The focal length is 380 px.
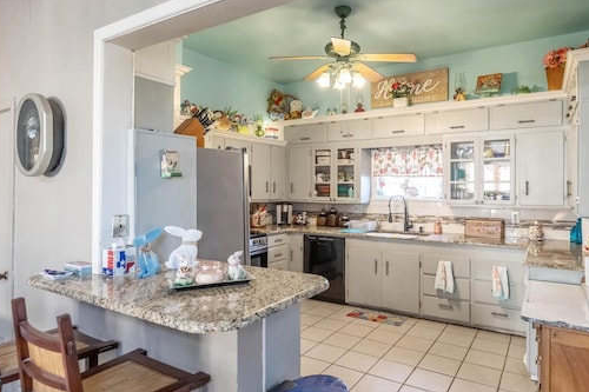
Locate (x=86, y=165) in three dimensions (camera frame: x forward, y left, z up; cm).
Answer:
(207, 109, 16)

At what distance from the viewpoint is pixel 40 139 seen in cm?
221

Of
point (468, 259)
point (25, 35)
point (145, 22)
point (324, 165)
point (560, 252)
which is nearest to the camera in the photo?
point (145, 22)

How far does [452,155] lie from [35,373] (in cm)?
409

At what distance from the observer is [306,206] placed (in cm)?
566

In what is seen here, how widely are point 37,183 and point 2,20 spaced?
3.94 feet

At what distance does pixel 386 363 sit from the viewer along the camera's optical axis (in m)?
3.04

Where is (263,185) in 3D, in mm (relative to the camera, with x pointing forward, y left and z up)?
(5141, 411, 147)

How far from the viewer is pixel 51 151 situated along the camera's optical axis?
84.4 inches

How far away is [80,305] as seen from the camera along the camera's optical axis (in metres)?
2.07

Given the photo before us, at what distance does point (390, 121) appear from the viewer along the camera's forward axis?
4.60m

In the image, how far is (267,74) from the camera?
540 cm

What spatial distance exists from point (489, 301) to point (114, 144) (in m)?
3.56

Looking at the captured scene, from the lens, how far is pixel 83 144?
2096 mm

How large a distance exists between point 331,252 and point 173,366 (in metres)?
3.22

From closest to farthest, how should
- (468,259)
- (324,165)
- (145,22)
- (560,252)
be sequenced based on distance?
(145,22)
(560,252)
(468,259)
(324,165)

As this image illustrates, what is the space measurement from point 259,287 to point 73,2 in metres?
1.90

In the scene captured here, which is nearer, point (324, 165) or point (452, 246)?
point (452, 246)

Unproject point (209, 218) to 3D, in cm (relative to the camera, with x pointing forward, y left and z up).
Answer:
(291, 64, -17)

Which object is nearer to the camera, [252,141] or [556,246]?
[556,246]

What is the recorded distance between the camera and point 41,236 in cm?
236

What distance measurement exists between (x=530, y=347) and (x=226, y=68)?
4.47 meters

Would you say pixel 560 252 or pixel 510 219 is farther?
pixel 510 219
